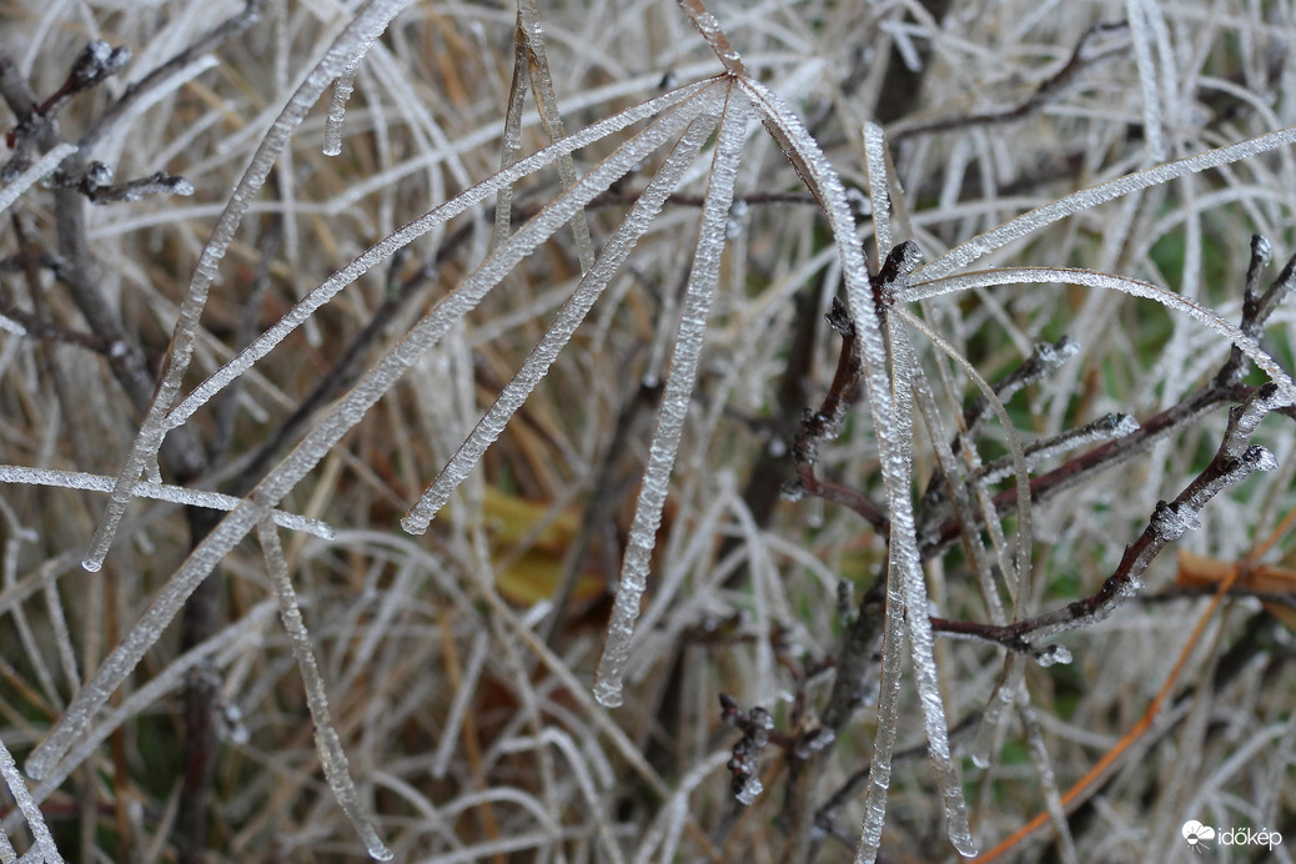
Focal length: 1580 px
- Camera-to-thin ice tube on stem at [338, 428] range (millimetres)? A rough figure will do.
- Roughly 258 millimetres.
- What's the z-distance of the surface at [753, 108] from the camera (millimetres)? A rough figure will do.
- Depth: 259 millimetres.
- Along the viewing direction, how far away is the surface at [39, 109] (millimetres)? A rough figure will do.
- Close to 332 millimetres.
